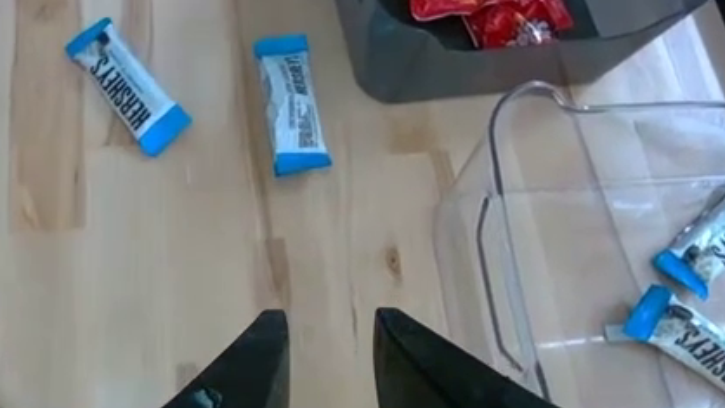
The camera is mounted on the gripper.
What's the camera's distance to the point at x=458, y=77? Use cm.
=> 35.6 centimeters
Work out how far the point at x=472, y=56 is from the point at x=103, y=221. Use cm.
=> 22.9 centimeters
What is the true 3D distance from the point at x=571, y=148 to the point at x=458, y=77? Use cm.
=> 9.2 centimeters
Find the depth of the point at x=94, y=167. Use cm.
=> 31.3 centimeters
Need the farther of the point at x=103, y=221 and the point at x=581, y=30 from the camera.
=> the point at x=581, y=30
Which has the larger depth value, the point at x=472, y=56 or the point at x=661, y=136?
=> the point at x=661, y=136
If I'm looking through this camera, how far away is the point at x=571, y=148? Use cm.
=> 38.6 centimeters
